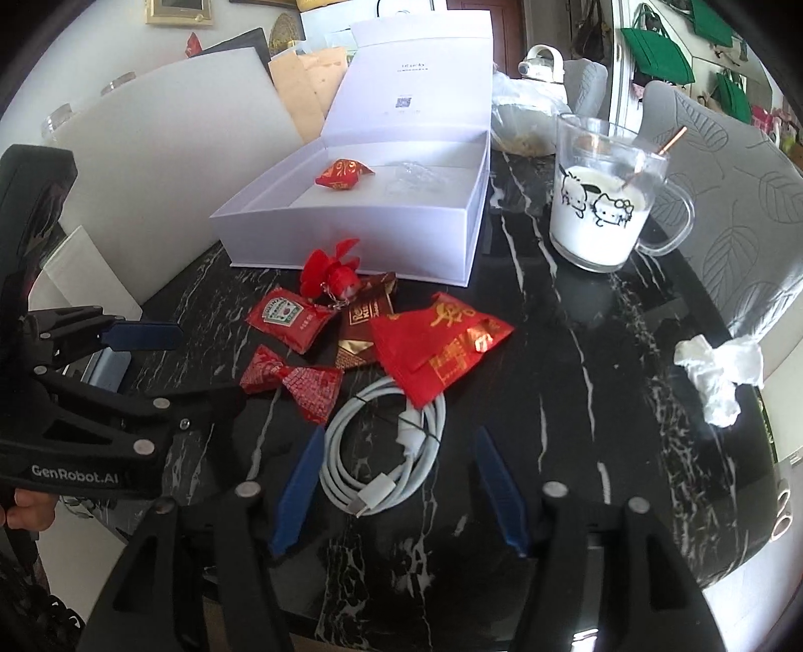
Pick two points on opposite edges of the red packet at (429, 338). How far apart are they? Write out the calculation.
Actual span ≈ 5.7 cm
Opposite edges: (386, 372), (471, 306)
Span in the image = √((471 − 386)² + (372 − 306)²) = 108 px
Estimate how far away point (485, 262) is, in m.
0.22
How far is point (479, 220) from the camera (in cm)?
24.0
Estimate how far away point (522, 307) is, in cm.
19.2
